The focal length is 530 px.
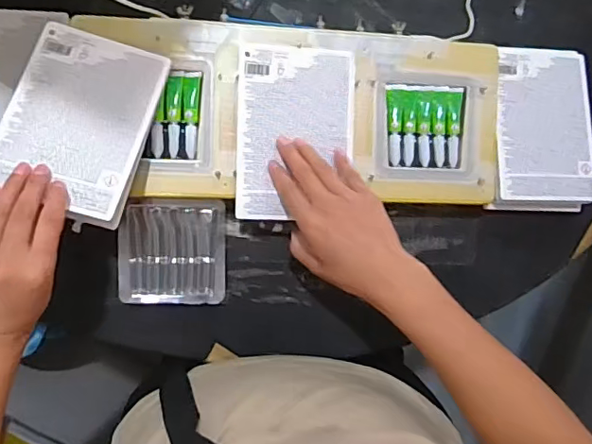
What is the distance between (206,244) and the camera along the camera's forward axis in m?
0.542

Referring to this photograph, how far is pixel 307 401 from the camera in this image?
0.445 meters

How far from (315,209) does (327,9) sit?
24.0 cm

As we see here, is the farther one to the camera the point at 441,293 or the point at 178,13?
the point at 178,13

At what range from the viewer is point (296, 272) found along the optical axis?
56.5cm

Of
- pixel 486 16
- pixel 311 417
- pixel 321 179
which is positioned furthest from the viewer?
pixel 486 16

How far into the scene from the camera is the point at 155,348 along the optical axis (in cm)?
54.5

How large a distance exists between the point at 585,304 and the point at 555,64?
1090mm

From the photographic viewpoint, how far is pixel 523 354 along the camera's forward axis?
1.381 metres

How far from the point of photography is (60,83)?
47.1cm

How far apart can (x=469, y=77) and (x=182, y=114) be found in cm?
29.6

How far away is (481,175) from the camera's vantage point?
556 mm

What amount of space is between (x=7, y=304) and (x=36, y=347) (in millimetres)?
480

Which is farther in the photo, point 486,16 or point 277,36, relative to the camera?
point 486,16

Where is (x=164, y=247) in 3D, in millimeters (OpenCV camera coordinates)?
(-133, 26, 537)

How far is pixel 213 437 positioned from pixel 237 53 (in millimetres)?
345

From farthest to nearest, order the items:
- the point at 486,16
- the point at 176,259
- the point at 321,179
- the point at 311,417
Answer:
the point at 486,16, the point at 176,259, the point at 321,179, the point at 311,417

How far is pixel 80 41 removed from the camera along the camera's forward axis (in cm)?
48.5

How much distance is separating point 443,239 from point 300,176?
0.661ft

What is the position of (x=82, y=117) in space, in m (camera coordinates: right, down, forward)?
(-0.187, -0.092, 0.466)

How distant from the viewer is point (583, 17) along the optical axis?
61.8cm

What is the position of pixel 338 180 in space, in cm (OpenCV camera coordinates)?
(3.8, -3.8, 48.6)

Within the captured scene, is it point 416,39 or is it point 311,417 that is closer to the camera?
point 311,417
